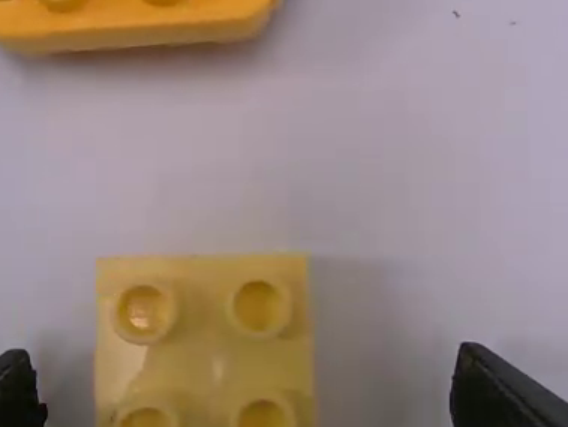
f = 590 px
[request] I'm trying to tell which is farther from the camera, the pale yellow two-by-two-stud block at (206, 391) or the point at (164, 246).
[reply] The point at (164, 246), by depth.
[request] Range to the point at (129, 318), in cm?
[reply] I'd say 8.7 centimetres.
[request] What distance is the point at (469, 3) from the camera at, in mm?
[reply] 119 millimetres.
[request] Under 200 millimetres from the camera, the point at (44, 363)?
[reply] yes
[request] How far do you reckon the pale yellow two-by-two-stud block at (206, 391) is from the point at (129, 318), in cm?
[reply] Roughly 1.5 centimetres in a straight line.
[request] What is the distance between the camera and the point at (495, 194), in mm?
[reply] Maybe 115 millimetres.
